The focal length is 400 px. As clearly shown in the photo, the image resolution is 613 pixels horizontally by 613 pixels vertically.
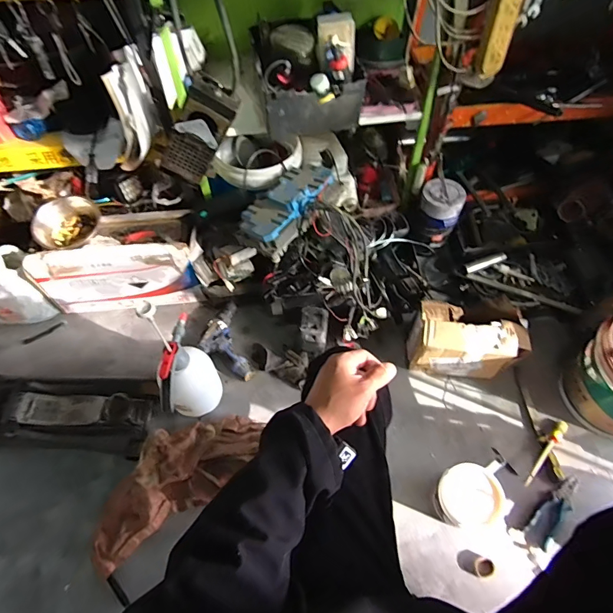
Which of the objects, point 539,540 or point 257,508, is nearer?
point 257,508

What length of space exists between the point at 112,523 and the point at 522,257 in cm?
136.0

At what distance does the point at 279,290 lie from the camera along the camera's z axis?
1.118m

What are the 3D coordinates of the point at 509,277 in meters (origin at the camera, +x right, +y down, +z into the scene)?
(0.642, -0.090, 1.276)

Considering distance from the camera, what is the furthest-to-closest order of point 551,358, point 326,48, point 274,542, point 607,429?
point 551,358
point 607,429
point 326,48
point 274,542

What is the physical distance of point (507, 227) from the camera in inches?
54.18

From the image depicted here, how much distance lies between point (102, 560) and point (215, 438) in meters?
0.336

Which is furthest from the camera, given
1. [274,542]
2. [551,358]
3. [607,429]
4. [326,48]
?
[551,358]

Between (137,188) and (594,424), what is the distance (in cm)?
138.6

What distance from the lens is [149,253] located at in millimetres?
1059

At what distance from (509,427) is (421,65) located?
42.91 inches

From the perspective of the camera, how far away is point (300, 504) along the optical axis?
42.3 cm

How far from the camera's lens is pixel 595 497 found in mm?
943

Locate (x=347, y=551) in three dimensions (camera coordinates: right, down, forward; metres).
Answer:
(0.051, 0.307, 0.504)

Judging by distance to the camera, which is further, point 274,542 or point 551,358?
point 551,358

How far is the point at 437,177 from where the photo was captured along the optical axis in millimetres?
1240

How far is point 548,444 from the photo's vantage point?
102.7 cm

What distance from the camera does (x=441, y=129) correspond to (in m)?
1.103

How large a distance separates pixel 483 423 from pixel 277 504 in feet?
2.697

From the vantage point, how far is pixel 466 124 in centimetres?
112.2

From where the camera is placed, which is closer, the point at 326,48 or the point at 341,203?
the point at 326,48

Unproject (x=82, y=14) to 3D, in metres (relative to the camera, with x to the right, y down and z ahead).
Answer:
(-0.430, -0.560, 0.774)

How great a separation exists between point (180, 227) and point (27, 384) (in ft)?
1.788
